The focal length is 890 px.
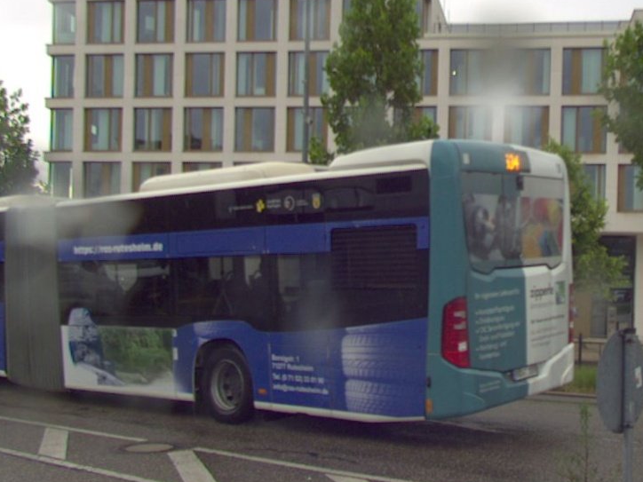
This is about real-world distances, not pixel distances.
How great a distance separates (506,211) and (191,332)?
15.0 feet

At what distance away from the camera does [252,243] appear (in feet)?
33.1

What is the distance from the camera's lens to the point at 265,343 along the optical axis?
10.4m

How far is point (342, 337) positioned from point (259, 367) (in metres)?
1.40

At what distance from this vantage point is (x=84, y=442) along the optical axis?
12.1 m

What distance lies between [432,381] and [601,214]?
2.50m

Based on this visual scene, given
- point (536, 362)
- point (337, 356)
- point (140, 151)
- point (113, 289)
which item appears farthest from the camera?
point (140, 151)

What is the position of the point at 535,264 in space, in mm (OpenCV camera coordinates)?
(1957, 199, 7916)

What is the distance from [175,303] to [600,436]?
7.38m

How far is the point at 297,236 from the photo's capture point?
9.59 m

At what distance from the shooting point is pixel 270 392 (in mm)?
10322

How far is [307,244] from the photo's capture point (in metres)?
9.51

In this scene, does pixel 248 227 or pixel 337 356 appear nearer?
pixel 337 356

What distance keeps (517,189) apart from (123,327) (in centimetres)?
599

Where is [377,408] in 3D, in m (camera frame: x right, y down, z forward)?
(0.58, 1.66, 8.92)

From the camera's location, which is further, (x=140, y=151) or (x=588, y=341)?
(x=140, y=151)

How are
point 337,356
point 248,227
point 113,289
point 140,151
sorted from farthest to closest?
point 140,151 > point 113,289 > point 248,227 > point 337,356

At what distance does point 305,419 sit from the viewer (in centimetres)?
964

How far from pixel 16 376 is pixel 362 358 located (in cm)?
676

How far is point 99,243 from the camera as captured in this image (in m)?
12.0

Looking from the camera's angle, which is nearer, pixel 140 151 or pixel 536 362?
pixel 536 362

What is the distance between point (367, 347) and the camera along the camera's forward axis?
898cm

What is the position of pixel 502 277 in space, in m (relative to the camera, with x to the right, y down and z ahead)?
(1.64, 0.32, 7.93)
